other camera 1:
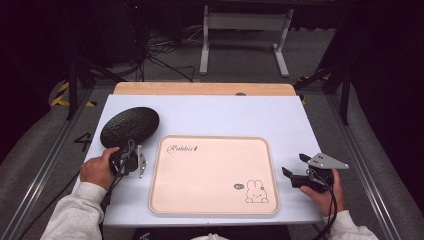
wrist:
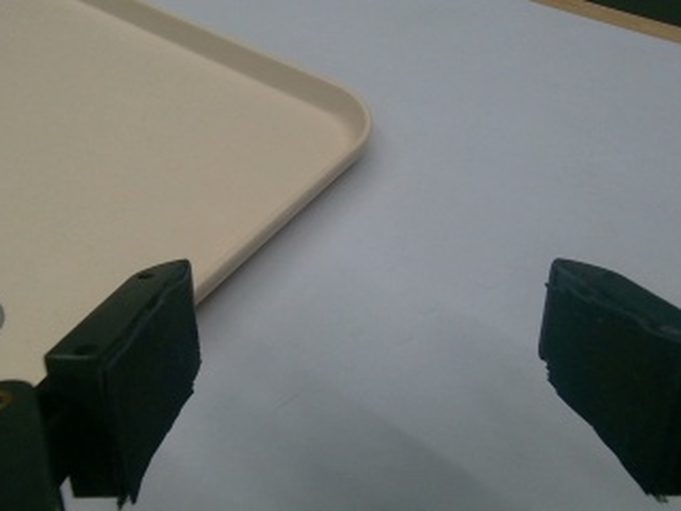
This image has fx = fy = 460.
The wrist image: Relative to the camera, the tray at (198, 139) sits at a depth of twenty-one centimetres.
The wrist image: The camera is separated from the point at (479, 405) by fourteen centimetres.
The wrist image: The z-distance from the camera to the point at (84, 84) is twenty-two centimetres.
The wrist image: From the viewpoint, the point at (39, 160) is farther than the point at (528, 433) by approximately five centimetres.
